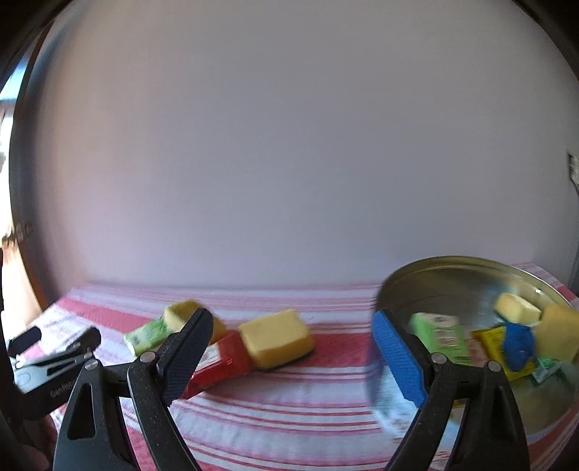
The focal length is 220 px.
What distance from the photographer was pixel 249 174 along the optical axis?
12.85 inches

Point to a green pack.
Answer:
(146, 337)

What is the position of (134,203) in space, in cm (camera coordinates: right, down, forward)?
(-30.6, -8.5, 35.0)

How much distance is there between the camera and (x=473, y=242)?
0.341 meters

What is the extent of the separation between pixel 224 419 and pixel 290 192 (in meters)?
0.311

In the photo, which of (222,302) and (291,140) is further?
(222,302)

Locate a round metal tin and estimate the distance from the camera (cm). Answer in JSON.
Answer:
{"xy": [452, 279], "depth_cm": 27.9}

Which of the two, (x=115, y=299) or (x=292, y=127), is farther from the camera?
(x=115, y=299)

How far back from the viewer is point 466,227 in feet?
1.091

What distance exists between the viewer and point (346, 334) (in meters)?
0.281

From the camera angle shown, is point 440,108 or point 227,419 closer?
point 227,419

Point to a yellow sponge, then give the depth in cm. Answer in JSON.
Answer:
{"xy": [276, 338], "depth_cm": 24.1}

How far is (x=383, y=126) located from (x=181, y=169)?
1.085 feet

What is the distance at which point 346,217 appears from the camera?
0.342 meters

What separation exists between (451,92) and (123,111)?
61.3 centimetres

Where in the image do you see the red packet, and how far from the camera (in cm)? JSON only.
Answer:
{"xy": [216, 366], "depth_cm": 19.6}

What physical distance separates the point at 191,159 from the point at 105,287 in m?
0.430

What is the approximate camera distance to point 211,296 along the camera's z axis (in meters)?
0.400

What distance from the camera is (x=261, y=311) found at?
1.146 feet

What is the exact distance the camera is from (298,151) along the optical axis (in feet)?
1.018

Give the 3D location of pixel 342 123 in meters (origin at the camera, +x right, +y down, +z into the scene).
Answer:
(0.074, -0.183, 0.290)
